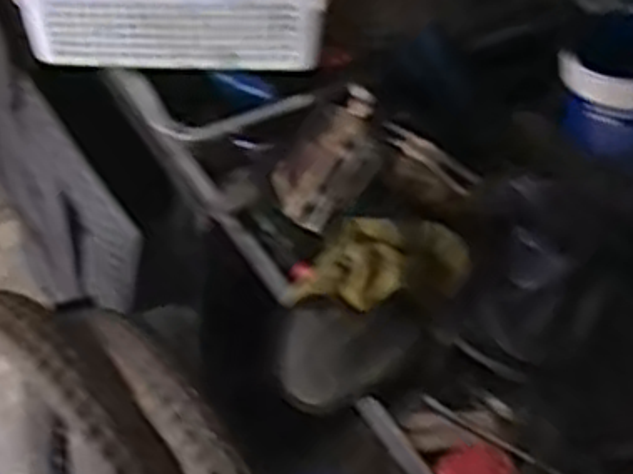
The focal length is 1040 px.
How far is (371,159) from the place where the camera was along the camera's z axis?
2.407 feet

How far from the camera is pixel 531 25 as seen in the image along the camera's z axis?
85.5 cm

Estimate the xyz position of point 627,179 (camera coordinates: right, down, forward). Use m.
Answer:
(0.218, -0.041, 0.742)

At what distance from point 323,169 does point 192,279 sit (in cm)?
30.2

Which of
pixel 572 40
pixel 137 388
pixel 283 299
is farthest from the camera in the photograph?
pixel 137 388

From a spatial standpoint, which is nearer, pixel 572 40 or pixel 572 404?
pixel 572 404

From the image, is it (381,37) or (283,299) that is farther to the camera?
(381,37)

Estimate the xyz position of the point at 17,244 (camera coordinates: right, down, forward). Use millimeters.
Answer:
(-523, 14, 1790)

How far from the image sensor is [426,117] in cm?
79.8

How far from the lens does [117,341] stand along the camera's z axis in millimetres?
1004

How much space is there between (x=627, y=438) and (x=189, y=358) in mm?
536

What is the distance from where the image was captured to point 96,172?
1.042 metres

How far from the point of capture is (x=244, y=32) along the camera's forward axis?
2.553ft

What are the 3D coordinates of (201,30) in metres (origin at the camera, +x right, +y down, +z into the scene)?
(-0.087, -0.157, 0.776)

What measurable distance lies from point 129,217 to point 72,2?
0.287 metres

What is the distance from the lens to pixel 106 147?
1.017 meters

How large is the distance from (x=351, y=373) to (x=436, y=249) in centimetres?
10.3

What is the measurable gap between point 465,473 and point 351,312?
0.127 m

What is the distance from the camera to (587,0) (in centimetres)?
84.9

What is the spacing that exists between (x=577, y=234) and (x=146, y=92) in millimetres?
344

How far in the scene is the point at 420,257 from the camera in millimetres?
724

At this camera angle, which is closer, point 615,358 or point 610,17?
point 615,358

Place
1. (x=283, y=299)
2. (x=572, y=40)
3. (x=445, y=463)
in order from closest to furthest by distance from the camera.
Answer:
(x=445, y=463)
(x=283, y=299)
(x=572, y=40)
